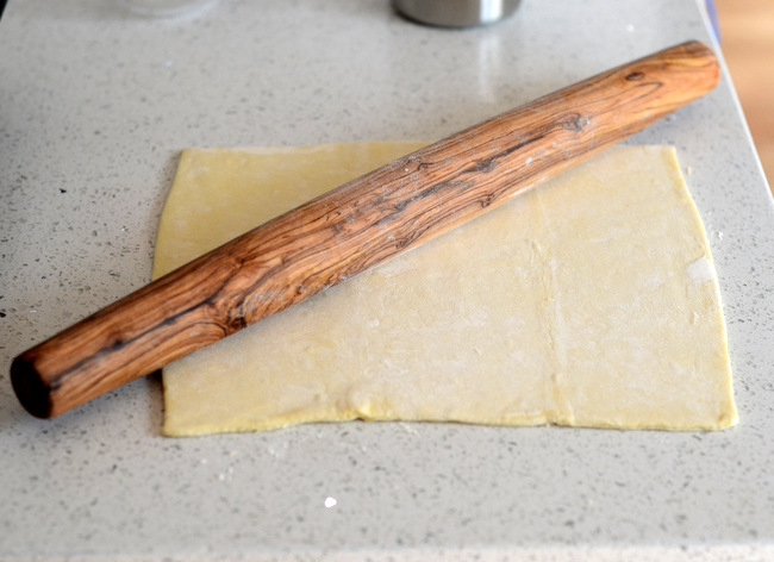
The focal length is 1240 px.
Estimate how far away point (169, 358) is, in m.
0.670
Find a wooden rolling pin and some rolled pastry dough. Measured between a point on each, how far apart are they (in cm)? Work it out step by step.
Wooden rolling pin: at (354, 228), depth ≈ 70.9 cm
Rolled pastry dough: at (468, 305), depth ≈ 71.8 cm
Offset across the image ≈ 8.0 cm
Depth offset = 71.8 - 70.9 = 0.9 cm
Total distance = √(offset across the image² + depth offset²) = √(8.0² + 0.9²) = 8.1 cm
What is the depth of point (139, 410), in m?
0.676
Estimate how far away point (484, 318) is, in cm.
71.0
